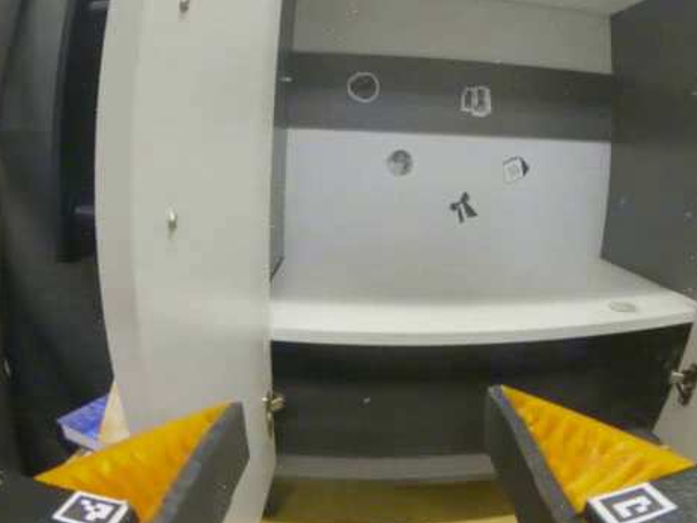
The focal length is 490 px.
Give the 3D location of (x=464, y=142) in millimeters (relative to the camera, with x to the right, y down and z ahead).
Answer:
(162, -183, 632)

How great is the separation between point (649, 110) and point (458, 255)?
1.171 ft

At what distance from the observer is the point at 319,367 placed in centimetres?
70.6

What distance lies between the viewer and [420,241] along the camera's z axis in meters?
0.668

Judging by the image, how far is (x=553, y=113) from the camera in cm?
62.3

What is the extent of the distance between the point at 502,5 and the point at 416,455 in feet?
2.295

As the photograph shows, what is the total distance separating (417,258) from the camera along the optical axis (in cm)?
67.4

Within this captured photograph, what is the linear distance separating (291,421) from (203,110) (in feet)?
1.593

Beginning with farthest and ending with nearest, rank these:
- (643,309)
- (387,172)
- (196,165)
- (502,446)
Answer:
1. (387,172)
2. (643,309)
3. (196,165)
4. (502,446)

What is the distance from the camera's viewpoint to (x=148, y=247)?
6.74 inches

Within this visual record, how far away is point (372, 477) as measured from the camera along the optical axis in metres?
0.497

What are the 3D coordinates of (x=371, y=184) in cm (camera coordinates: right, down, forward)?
(3.1, -11.8, 64.5)

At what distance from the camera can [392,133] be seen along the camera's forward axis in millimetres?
627

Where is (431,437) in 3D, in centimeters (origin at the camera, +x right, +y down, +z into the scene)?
(10.0, 25.4, 56.1)

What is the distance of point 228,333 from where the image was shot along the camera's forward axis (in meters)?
0.292

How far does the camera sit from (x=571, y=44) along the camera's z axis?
1.958 ft

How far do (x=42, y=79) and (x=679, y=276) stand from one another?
1236mm

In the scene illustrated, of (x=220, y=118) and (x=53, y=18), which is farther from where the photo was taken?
(x=53, y=18)

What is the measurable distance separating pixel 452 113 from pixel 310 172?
21.7cm

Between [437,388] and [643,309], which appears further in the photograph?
[437,388]

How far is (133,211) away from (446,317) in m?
0.363

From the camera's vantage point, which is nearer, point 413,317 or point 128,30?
point 128,30

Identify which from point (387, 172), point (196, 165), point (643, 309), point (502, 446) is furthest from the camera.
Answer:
point (387, 172)
